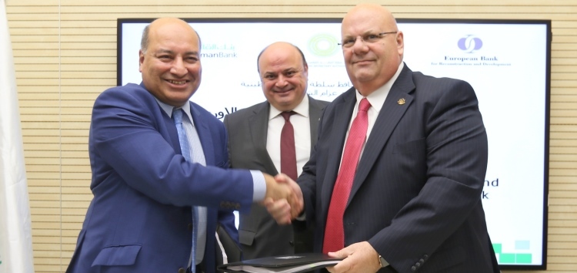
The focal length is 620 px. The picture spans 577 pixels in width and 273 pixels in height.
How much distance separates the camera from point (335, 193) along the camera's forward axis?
2254 mm

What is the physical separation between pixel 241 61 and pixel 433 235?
2.56 meters

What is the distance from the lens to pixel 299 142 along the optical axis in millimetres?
3367

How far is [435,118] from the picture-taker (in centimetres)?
209

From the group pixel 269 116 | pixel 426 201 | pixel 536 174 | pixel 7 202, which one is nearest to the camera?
pixel 426 201

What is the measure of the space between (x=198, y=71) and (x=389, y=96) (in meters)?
0.72

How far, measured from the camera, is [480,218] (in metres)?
2.14

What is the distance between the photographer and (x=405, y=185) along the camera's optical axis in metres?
2.09

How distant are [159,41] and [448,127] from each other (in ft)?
3.50

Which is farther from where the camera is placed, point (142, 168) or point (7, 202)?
point (7, 202)

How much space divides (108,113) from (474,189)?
123cm

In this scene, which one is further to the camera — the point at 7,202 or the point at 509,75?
the point at 509,75

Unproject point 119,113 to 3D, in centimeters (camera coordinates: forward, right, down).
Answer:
(204, -56, -8)

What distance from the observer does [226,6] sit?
4.43m

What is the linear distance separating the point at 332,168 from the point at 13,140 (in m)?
1.53

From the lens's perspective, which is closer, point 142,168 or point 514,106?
point 142,168

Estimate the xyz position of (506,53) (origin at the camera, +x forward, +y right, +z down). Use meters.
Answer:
(4.21, 1.49, -0.57)

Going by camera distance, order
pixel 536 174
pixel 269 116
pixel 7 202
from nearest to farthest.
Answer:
pixel 7 202 < pixel 269 116 < pixel 536 174

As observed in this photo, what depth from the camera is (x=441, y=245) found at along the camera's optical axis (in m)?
2.07

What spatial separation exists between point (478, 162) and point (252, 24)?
2538mm

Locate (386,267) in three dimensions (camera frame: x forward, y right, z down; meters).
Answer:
(2.06, 0.33, 0.44)

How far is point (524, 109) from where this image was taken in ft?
13.8

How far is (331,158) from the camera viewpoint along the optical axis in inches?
92.3
